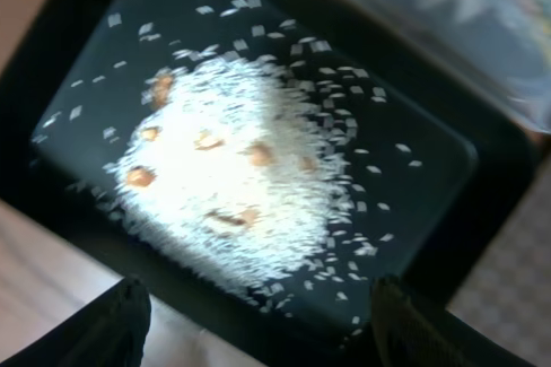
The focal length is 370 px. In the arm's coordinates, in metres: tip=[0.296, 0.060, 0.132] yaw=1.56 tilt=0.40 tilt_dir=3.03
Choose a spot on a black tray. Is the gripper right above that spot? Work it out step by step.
Black tray: pixel (453, 203)
Spot straight below the gripper: (246, 205)
Offset right in the picture ≈ 0.135 m
Offset up in the picture ≈ 0.001 m
Picture right, in the arm's axes = (cos(yaw), sin(yaw)) = (cos(1.56), sin(1.56)) = (0.011, 1.000)
Picture up, in the arm's axes = (-sin(yaw), cos(yaw)) = (-1.000, 0.011)
Move = offset right × picture right + offset up × picture up = 0.135 × (0.011, 1.000) + 0.001 × (-1.000, 0.011) = (0.000, 0.135) m
New position = tip + move = (0.296, 0.060) + (0.000, 0.135) = (0.296, 0.195) m
Distance to move = √(0.000² + 0.135²) = 0.135 m
Lined up (within 0.02 m)? 0.135 ≥ 0.02, so no
